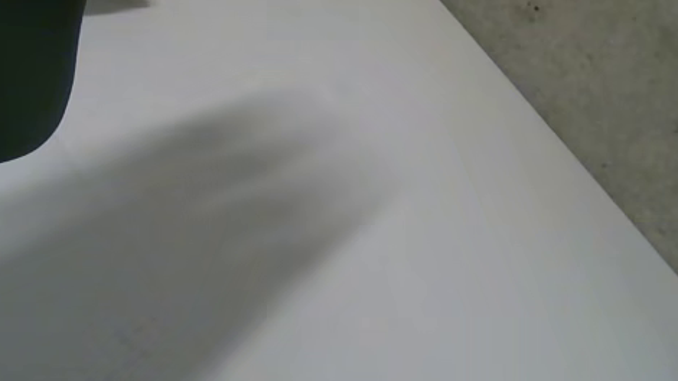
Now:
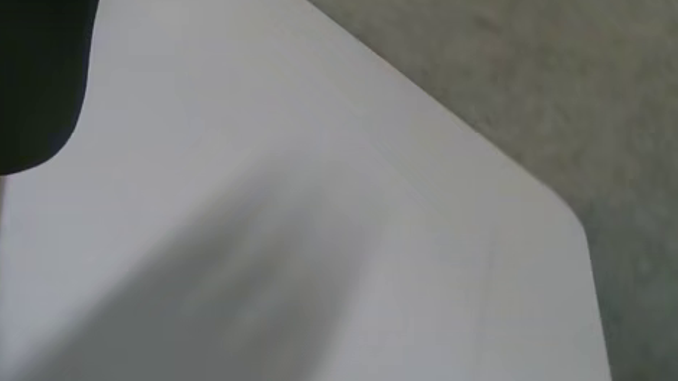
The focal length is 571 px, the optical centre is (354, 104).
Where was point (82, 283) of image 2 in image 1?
[353, 351]
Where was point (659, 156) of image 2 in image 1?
out of view
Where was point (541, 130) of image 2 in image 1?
out of view
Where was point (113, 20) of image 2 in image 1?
[354, 64]
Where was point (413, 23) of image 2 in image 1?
[603, 112]
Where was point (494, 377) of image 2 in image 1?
out of view
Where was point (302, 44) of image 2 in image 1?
[497, 113]
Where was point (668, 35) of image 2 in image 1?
out of view
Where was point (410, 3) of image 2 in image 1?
[605, 92]
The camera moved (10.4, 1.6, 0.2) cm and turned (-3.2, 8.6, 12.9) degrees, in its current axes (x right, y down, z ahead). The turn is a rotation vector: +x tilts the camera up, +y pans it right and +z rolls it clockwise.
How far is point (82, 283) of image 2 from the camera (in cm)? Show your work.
In image 1: (353, 351)
Lens distortion: small
Corrected for the turn = (353, 351) rotated by (3.2, -8.6, -12.9) degrees = (319, 319)
Parallax in x = 319 − 82 = 237 px
Pixels from centre = 319 − 354 = -35 px
Depth = (focal length × move right − pixels from centre × move ahead) ÷ parallax = (571 × 10.4 − (-35) × 0.2) ÷ 237 = (5938.4 − (-7)) ÷ 237 = 5945.4 ÷ 237 = 25.1 cm
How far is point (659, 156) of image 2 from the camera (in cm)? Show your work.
In image 1: out of view, so can't triangulate
Depth by eye ≈ 64.2 cm
